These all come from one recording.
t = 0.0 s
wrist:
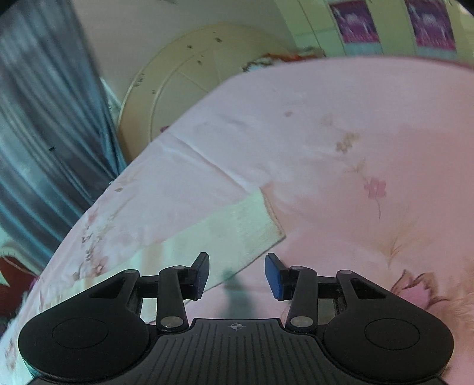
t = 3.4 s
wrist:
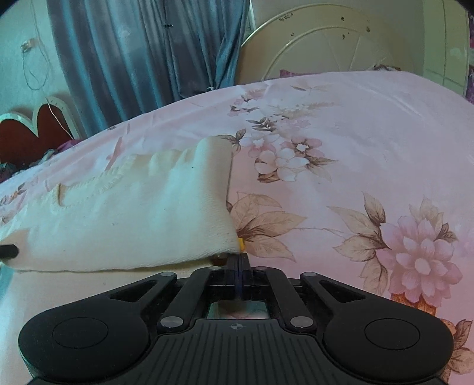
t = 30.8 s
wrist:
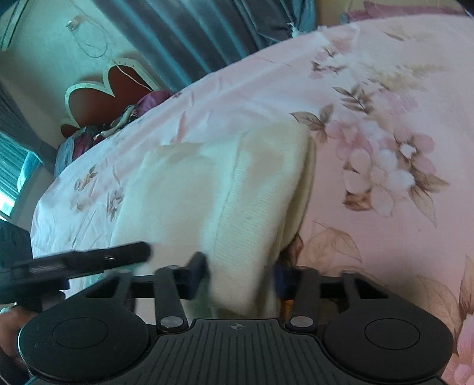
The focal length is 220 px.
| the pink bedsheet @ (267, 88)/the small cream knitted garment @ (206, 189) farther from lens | The pink bedsheet. |
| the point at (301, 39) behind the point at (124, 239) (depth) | 11 cm. |
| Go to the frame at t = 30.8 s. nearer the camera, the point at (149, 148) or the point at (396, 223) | The point at (396, 223). |
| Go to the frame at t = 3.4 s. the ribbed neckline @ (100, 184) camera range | 27 cm. |
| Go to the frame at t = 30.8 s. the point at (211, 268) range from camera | 13 cm. |
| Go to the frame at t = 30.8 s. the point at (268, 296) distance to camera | 12 cm. |
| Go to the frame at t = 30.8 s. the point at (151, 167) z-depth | 21 cm. |
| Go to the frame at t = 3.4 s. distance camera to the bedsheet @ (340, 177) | 21 cm. |
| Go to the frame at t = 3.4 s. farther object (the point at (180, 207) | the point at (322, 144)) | The point at (322, 144). |
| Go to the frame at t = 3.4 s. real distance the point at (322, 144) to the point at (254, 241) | 16 cm. |
